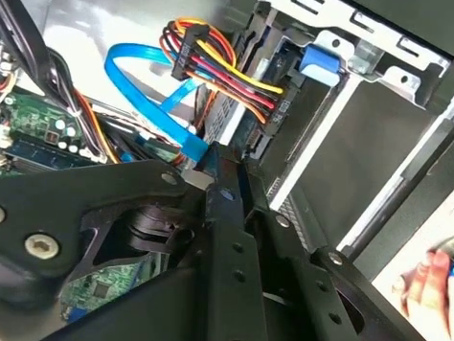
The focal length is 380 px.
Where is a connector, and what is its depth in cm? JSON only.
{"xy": [195, 34], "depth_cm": 16.2}
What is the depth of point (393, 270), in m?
0.200
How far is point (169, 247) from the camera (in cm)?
11.1
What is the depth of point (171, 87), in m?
0.322
